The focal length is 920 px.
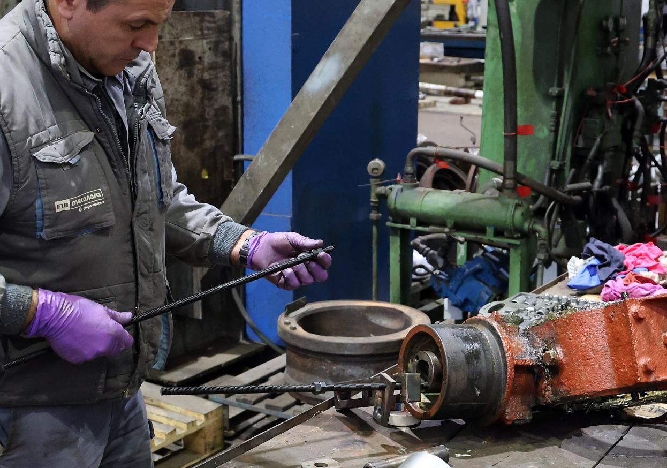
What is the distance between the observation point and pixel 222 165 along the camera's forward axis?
3.41 meters

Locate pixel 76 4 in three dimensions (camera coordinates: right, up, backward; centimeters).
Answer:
(-39, 35, -140)

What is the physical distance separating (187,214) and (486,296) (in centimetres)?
175

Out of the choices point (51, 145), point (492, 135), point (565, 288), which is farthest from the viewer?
point (492, 135)

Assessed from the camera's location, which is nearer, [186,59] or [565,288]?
[565,288]

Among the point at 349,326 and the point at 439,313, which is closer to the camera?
the point at 349,326

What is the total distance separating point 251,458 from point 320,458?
0.37ft

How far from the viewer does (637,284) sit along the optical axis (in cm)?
218

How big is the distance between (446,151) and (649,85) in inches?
45.1

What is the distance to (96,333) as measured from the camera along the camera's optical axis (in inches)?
55.8

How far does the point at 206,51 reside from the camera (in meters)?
3.26

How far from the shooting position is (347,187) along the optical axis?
362 cm

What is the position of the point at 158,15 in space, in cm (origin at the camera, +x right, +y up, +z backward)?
(-27, 34, -146)

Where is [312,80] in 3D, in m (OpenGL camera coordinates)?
(-0.06, 0.45, -2.72)

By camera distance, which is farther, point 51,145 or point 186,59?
point 186,59

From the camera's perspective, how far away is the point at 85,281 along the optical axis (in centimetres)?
150

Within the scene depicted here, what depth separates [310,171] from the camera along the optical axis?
3442 mm

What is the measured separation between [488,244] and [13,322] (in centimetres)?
208

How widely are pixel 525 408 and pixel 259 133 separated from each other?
81.3 inches

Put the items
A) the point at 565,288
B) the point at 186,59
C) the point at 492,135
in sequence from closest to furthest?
the point at 565,288 → the point at 186,59 → the point at 492,135

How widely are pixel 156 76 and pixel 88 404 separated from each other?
23.2 inches

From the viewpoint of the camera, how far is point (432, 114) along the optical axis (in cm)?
671

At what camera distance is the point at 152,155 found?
5.37 ft
